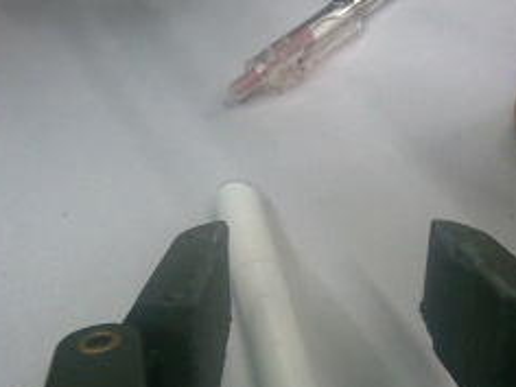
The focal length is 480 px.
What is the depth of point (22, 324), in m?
0.123
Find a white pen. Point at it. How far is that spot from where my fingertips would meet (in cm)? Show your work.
Where the fingertips would meet: at (332, 289), depth ≈ 11.2 cm
White pen: at (274, 329), depth ≈ 11.7 cm
Forward = object depth − fingertip depth = 11.7 − 11.2 = 0.5 cm
Right of the fingertips ≈ -1.4 cm
Down from the fingertips ≈ 1.0 cm
Distance = √(forward² + right² + down²) = √(0.5² + (-1.4)² + 1.0²) = 1.8 cm
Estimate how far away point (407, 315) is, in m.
0.120
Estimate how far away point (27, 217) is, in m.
0.140
